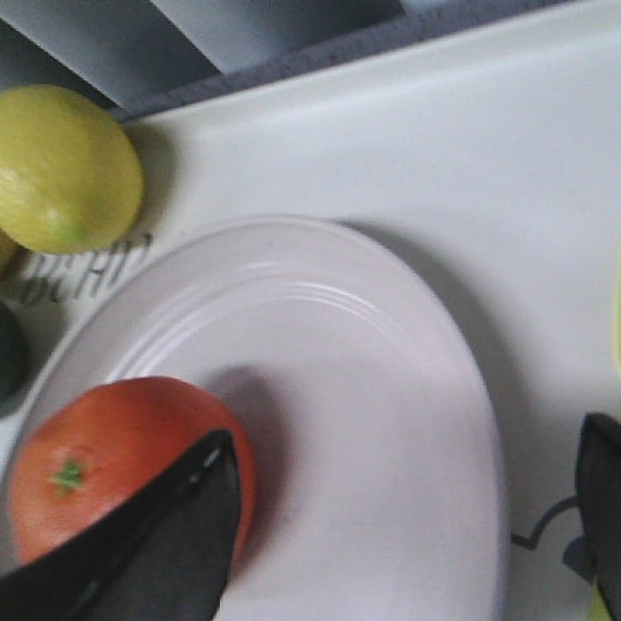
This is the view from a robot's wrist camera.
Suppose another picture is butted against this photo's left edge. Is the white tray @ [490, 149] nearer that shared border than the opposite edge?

no

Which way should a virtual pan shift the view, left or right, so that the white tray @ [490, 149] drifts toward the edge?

left

